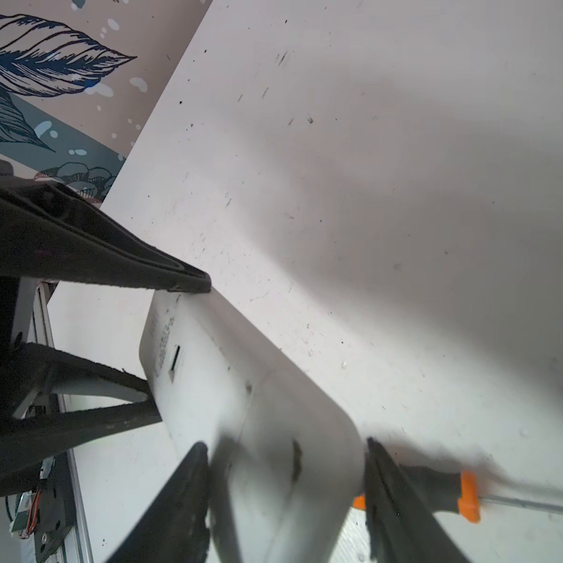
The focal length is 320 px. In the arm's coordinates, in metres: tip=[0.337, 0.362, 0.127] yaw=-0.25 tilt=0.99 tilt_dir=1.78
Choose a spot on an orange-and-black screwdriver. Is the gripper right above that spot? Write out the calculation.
Orange-and-black screwdriver: at (447, 491)
Where the gripper would land: (285, 457)
Error right in the picture: about 0.025 m
Error up in the picture: about -0.022 m
Picture right, in the arm's axes = (cos(yaw), sin(yaw)) = (cos(-0.25), sin(-0.25)) = (0.969, -0.247)
Picture up, in the arm's axes = (-sin(yaw), cos(yaw)) = (0.247, 0.969)
Move = error right * picture right + error up * picture up = 0.025 * (0.969, -0.247) + (-0.022) * (0.247, 0.969) = (0.019, -0.027) m
New position = tip + move = (0.337, 0.362) + (0.019, -0.027) = (0.356, 0.335) m
Distance to move = sqrt(0.019^2 + (-0.027)^2) = 0.033 m
Lined up (within 0.02 m)? 0.033 >= 0.02, so no
